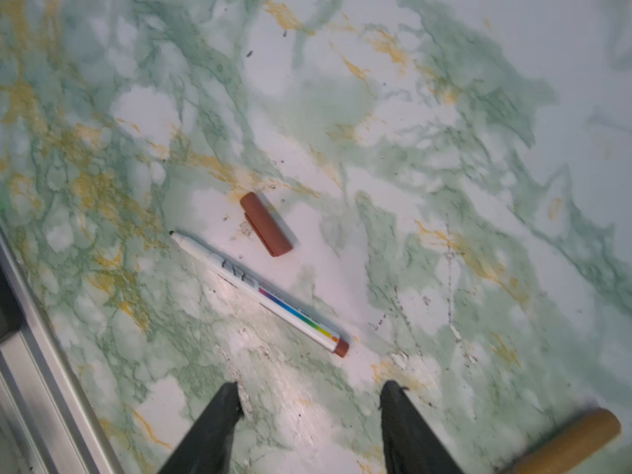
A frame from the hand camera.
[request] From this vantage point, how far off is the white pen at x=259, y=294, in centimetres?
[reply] 17.4 centimetres
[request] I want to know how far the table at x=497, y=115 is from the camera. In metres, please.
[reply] 0.168 metres
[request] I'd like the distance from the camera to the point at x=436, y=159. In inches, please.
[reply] 6.8 inches
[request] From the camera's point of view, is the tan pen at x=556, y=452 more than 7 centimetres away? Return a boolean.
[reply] True
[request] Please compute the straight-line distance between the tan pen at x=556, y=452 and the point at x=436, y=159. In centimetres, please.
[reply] 16.5 centimetres
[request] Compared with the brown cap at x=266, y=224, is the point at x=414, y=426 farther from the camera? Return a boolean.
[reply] False
